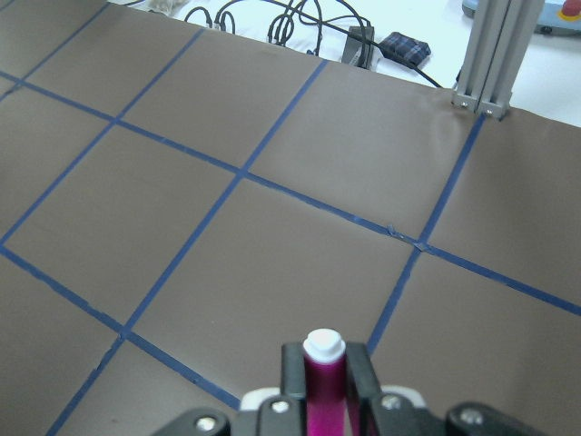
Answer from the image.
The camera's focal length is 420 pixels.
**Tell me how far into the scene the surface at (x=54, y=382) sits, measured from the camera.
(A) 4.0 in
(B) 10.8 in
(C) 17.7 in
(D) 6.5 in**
(C)

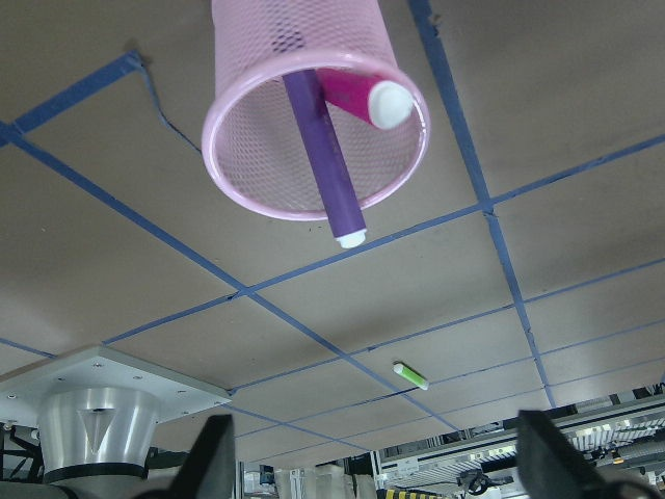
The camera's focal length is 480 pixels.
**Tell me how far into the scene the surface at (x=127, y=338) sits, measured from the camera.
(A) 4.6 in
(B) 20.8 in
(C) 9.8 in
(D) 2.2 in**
(B)

